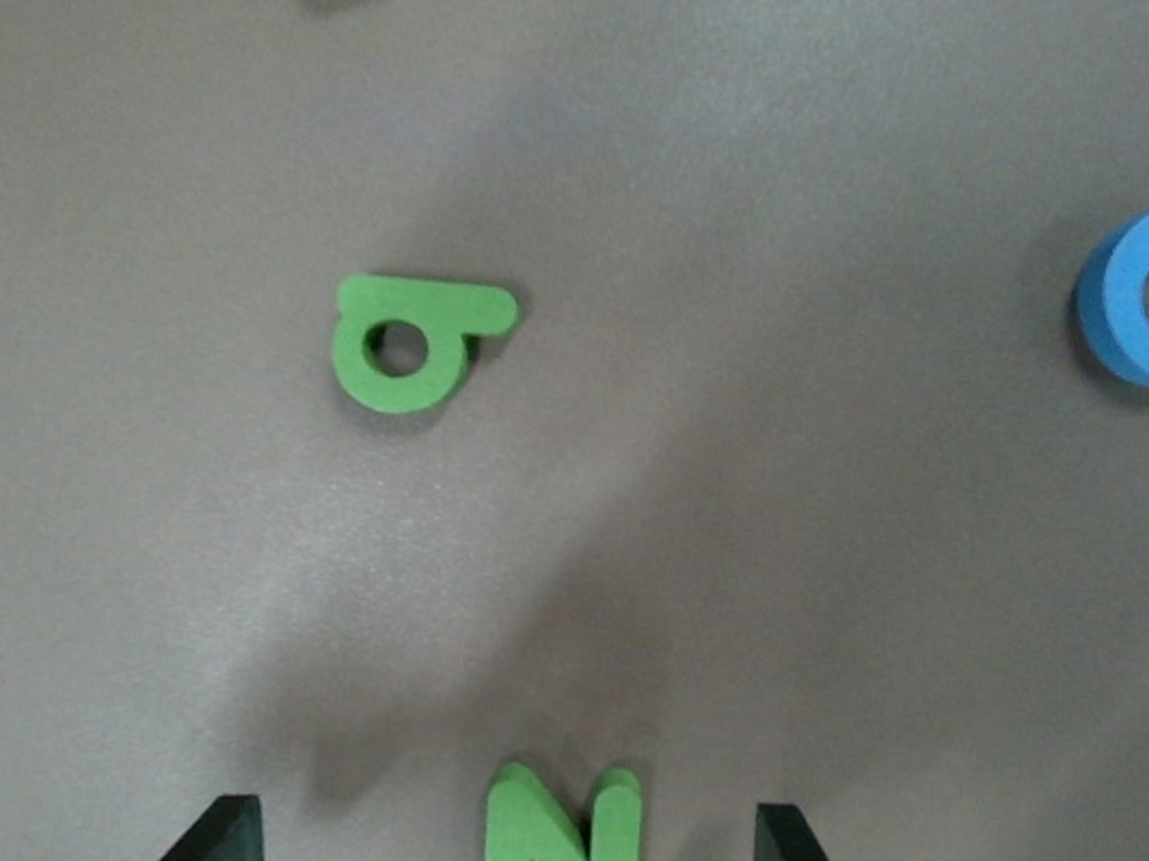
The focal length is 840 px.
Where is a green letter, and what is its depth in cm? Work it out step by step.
Location: (534, 831)
Edge pixels: (487, 849), (638, 855)
Span in the image = sqrt((638 - 487)**2 + (855 - 849)**2) = 151 px
Physical span ~ 2.9 cm
Depth = focal length * physical span / span in the image = 840 * 2.9 / 151 = 16.1 cm
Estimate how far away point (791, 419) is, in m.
0.159
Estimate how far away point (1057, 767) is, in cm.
16.4
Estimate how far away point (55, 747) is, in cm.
16.6
